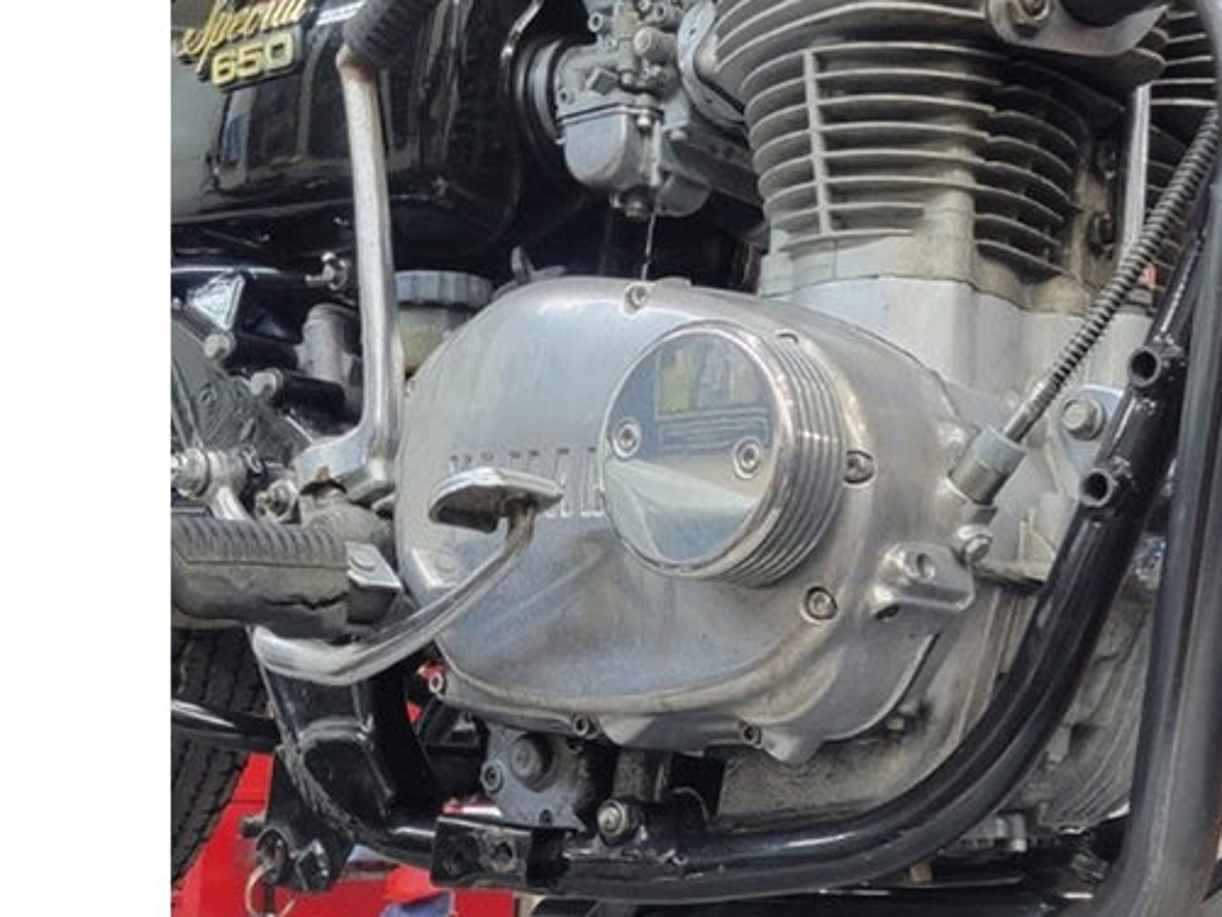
Please estimate how far the motorcycle engine at 864,296 lies from the engine side cover at 706,518.

0.5 feet.

Please report the distance between the lens and the motorcycle engine at 864,296.

4.8 feet.

